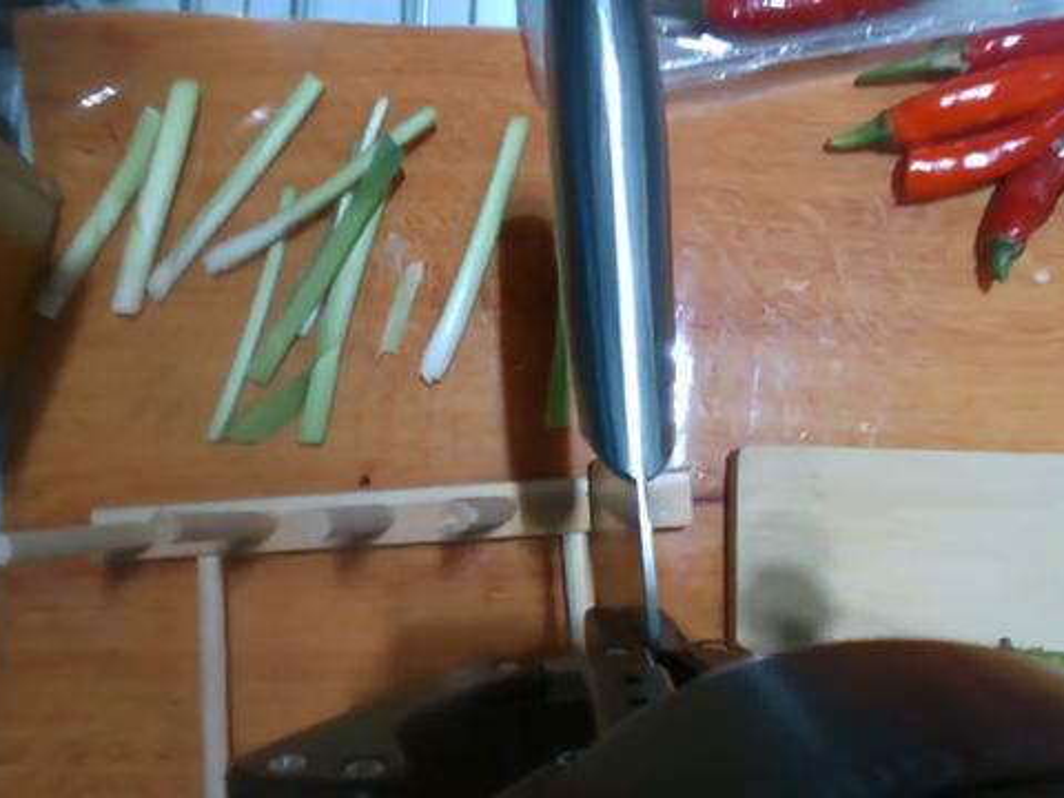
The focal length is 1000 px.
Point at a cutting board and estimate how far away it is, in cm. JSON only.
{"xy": [978, 546], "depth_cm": 32.7}
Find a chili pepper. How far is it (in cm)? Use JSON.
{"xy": [987, 98], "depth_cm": 34.2}
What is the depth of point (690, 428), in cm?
35.9
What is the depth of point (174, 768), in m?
0.365
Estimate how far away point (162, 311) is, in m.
0.386
